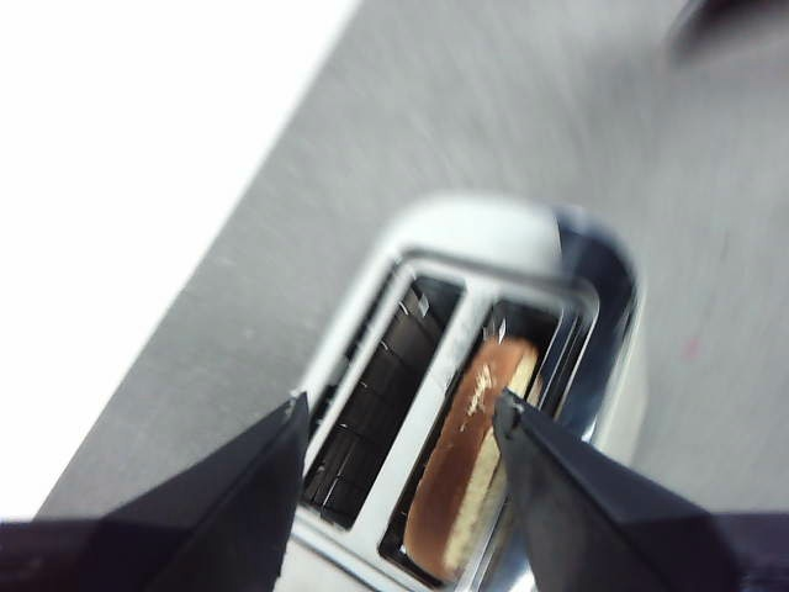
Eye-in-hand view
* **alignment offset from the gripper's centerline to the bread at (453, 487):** 2 cm to the right; 7 cm down.
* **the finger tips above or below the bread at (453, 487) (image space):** Above.
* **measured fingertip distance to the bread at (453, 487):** 9 cm.
